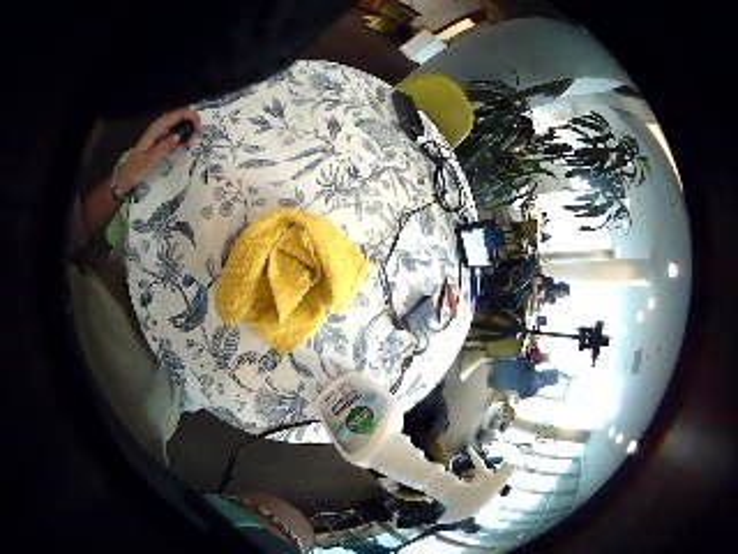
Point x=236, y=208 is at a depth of 0.18 metres.
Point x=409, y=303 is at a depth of 0.35 metres.
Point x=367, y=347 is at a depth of 0.29 metres.
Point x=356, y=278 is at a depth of 0.25 metres.
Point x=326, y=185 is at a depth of 0.25 metres.
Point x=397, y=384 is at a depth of 0.32 metres.
